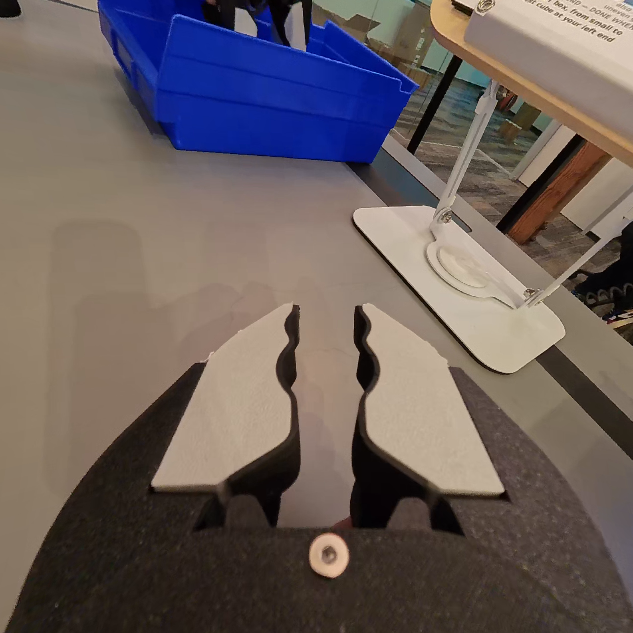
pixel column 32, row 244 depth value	20.4 centimetres
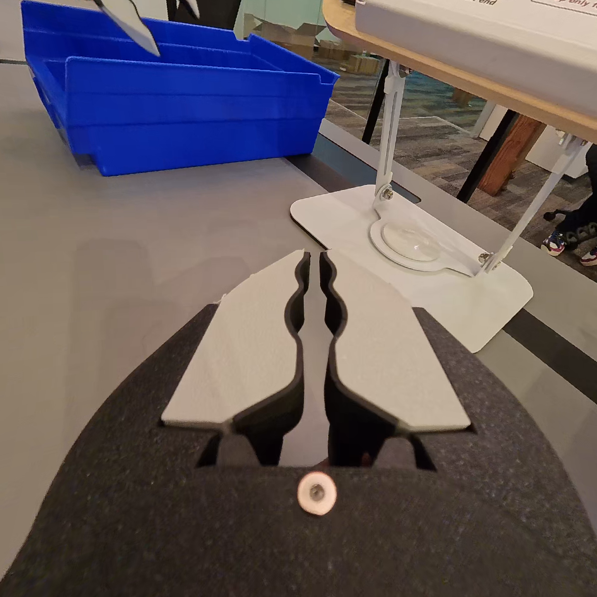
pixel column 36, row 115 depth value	37.4 centimetres
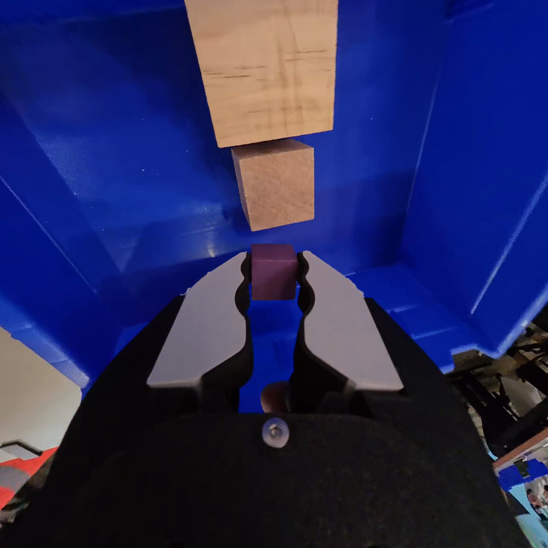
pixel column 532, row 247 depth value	12.2 centimetres
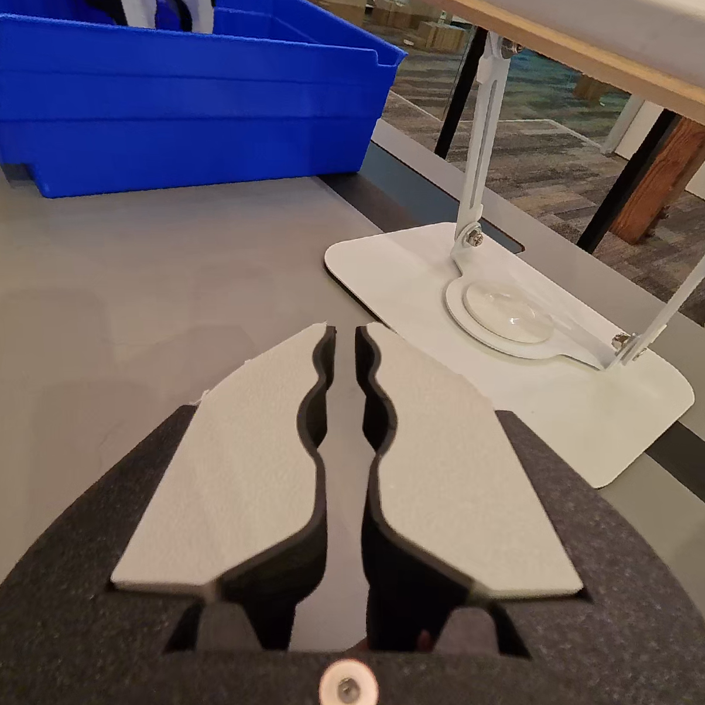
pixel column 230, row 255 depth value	30.9 centimetres
